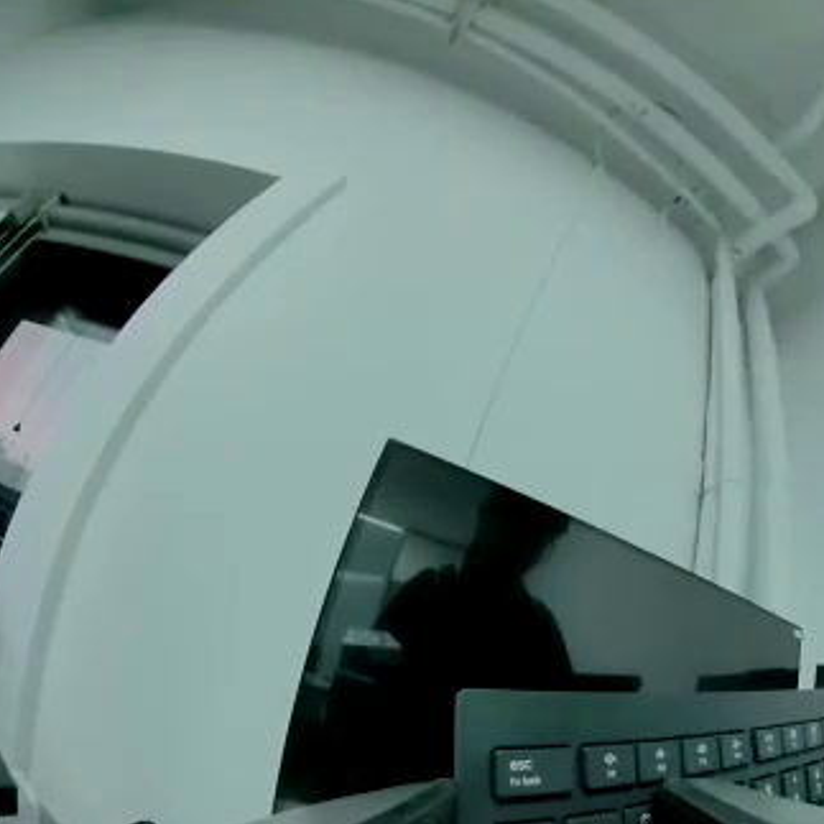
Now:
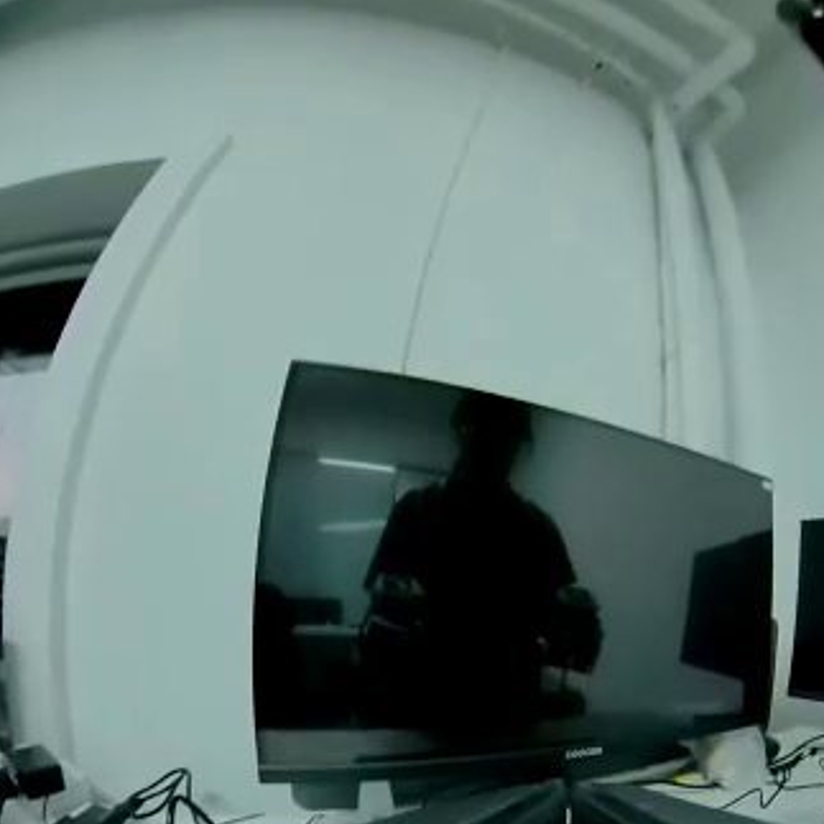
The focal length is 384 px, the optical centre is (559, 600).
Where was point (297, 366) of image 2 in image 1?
[391, 445]
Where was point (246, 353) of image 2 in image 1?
[321, 399]
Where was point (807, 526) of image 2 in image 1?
[822, 670]
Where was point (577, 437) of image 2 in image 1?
[645, 573]
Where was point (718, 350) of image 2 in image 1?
[748, 487]
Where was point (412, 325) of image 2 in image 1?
[483, 418]
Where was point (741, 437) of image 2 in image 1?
[764, 576]
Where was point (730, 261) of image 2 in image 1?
[769, 404]
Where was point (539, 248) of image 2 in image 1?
[607, 367]
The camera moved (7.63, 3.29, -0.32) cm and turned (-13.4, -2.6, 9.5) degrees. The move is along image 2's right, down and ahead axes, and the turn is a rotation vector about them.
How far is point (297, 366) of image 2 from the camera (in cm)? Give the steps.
Match in image 1: (391, 445)
Lens distortion: too large to triangulate
Estimated depth ≈ 26.6 cm
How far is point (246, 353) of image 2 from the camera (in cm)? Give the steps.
Match in image 1: (321, 399)
Lens distortion: too large to triangulate
Estimated depth ≈ 40.3 cm
